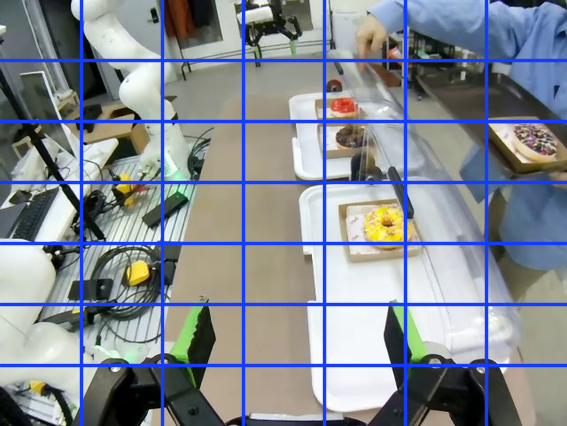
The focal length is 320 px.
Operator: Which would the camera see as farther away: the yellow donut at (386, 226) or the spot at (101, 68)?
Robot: The spot at (101, 68).
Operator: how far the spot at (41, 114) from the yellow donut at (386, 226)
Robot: Around 50.2 in.
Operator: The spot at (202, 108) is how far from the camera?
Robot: Around 118.4 in.
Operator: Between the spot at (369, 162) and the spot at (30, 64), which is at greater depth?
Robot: The spot at (30, 64).
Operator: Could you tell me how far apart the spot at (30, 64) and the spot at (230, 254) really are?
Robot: Around 152.7 in.
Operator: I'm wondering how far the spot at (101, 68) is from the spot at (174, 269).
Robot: Around 160.8 in.
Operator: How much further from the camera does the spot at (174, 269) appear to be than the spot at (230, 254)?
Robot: Around 6.4 in.
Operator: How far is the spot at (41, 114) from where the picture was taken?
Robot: Around 37.4 in.
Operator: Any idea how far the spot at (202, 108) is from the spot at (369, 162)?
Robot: Around 107.9 in.
